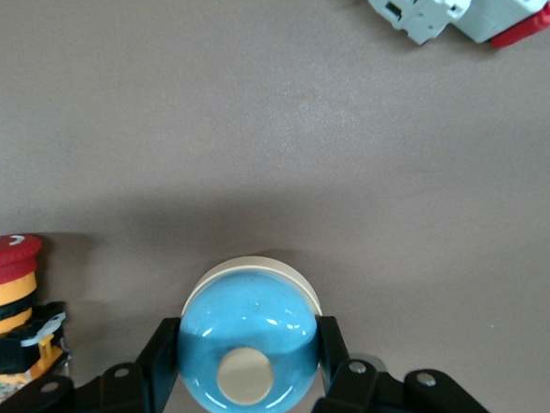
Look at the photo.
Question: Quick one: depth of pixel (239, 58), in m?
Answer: approximately 0.162 metres

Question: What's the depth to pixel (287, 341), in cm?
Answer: approximately 12.8 centimetres

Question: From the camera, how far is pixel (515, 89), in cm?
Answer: approximately 16.8 centimetres

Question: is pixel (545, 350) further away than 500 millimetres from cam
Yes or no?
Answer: no

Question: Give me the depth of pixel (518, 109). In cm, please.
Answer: approximately 16.9 centimetres

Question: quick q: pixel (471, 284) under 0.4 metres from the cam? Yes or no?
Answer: yes

